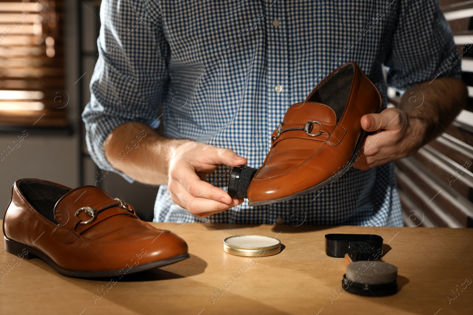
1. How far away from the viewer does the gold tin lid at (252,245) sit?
That's 952 millimeters.
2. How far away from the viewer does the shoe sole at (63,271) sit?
That's 828 millimeters.
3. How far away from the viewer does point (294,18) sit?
That's 1202 millimeters.
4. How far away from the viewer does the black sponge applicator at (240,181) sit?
That's 942 millimeters.
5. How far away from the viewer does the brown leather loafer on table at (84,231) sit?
That's 828 millimeters.
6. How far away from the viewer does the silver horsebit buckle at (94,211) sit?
That's 831 millimeters.
